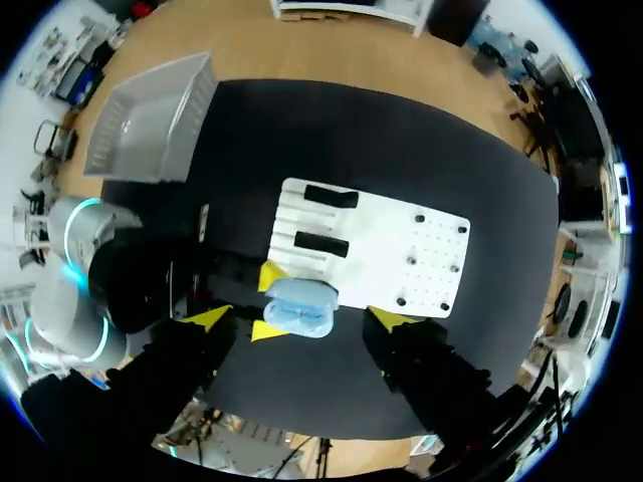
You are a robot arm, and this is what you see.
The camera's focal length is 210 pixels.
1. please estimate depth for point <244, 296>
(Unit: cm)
About 30.5 cm.
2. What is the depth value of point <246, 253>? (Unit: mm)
Maybe 305 mm.
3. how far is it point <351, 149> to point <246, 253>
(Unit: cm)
It's about 21.7 cm.
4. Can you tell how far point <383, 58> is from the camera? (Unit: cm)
I'd estimate 100.9 cm.
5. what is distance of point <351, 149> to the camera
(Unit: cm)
About 28.9 cm.
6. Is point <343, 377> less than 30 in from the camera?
yep
